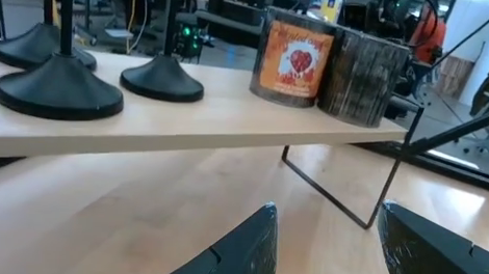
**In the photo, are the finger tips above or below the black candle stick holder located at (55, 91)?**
In the photo, the finger tips are below the black candle stick holder located at (55, 91).

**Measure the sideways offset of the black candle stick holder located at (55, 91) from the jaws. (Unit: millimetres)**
Something like 147 millimetres left.

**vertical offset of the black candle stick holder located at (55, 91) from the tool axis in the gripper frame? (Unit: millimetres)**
You'd move 25 millimetres up.

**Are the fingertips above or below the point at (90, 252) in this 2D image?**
In the 2D image, the fingertips are above the point at (90, 252).

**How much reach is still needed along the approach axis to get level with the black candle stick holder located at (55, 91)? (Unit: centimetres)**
9.5 centimetres in the pointing direction.

